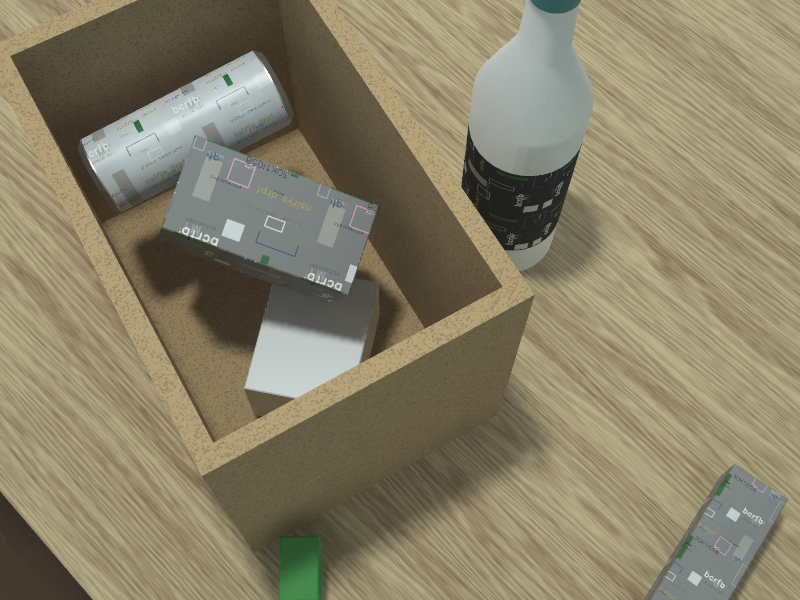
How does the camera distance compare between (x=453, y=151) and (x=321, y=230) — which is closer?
(x=321, y=230)

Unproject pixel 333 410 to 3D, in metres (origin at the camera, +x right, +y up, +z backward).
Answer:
(-0.035, -0.058, -0.561)

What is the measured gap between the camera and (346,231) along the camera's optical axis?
26.43 inches

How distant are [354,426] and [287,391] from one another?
12.2 centimetres

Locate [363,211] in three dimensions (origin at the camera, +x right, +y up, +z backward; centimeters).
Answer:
(-2.3, 5.6, -67.5)

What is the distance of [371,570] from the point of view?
2.412 feet

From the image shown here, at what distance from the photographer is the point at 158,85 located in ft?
2.403

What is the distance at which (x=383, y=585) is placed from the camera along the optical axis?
0.731 m

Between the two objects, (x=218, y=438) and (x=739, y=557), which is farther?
(x=218, y=438)

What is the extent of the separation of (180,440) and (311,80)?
27.4 centimetres

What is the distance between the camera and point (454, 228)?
0.609m

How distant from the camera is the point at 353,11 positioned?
922 millimetres

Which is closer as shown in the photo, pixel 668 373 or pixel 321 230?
pixel 321 230

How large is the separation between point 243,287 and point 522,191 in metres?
0.237

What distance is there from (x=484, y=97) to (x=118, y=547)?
1.297 ft

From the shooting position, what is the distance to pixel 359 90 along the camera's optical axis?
650mm

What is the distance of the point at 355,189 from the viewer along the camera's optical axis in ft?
2.591
